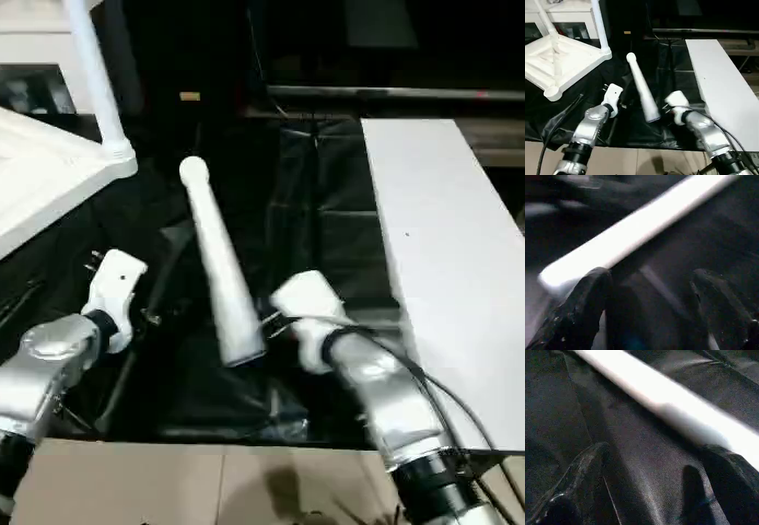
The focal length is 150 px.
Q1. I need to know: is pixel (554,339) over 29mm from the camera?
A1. Yes.

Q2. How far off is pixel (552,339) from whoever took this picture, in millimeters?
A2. 45mm.

